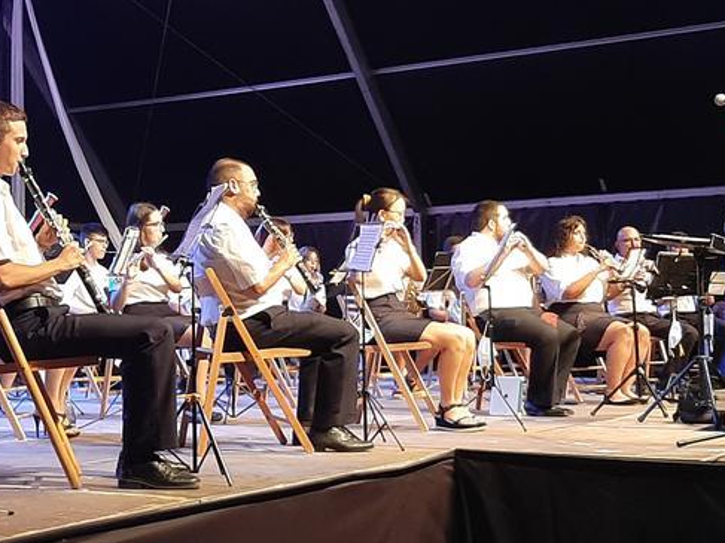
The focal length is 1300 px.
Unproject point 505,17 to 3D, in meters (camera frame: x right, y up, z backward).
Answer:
(1.39, 2.52, -13.21)

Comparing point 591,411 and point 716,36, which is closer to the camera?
point 591,411

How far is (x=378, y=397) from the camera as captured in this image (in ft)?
33.2

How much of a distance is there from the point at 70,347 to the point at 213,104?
10667mm

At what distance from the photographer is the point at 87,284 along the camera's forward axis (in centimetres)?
487

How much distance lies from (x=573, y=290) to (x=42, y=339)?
17.8 feet

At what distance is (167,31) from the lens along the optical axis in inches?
563

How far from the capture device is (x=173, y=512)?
340cm

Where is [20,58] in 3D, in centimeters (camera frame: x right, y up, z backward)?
(-384, 241, -1428)

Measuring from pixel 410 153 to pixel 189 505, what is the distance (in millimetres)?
11321

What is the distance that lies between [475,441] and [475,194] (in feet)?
30.5

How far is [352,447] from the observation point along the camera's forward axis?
5.29 metres

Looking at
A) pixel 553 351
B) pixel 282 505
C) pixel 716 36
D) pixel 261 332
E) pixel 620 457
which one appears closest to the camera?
pixel 282 505

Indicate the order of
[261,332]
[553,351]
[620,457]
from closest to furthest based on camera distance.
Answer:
[620,457], [261,332], [553,351]

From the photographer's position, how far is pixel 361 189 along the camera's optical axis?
14882mm

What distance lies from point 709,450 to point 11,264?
2598 mm

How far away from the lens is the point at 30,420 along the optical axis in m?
8.29

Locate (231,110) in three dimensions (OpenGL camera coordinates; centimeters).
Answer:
(-149, 183, -1475)

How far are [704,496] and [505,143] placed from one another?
10050 mm

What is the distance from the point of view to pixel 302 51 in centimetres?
1400

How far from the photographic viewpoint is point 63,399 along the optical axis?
24.3ft

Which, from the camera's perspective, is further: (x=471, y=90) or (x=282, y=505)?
(x=471, y=90)
